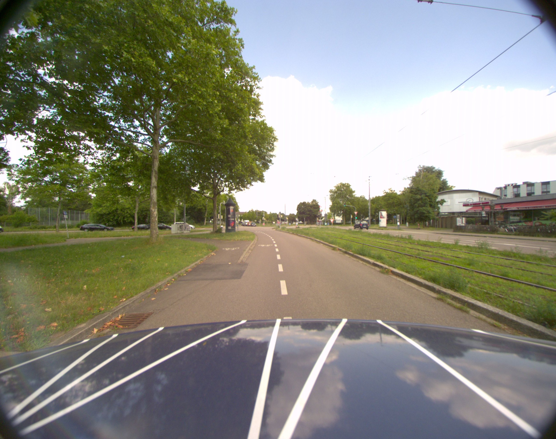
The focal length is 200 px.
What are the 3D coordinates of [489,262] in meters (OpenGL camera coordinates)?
(8.11, -1.59, -7.53)

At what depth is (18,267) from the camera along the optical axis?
6425 mm

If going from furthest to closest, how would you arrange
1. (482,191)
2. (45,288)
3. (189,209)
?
(189,209), (482,191), (45,288)

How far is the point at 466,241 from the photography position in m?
15.4

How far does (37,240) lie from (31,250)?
506cm

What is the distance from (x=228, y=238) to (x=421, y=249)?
549 inches

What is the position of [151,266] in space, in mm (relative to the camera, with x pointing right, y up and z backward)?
(-4231, -1500, -6472)

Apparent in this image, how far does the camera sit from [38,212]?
64899 millimetres

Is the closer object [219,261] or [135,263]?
[135,263]

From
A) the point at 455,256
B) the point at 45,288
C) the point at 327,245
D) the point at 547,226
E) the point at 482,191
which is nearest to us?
the point at 45,288

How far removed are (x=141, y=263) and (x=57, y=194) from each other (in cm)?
3318

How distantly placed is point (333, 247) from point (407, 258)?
3.71 m

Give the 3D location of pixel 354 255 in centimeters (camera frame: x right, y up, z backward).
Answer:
(318, -143, -822)

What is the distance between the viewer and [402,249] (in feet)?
36.8

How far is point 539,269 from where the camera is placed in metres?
6.39

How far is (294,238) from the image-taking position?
18.5 meters

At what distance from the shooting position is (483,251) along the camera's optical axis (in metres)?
9.22

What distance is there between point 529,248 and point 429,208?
86.8ft

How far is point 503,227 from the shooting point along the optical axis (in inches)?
885

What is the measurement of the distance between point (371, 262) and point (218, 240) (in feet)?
39.2

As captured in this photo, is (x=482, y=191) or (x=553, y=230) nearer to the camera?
(x=553, y=230)

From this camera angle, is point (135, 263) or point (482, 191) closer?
point (135, 263)

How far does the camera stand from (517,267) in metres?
6.76
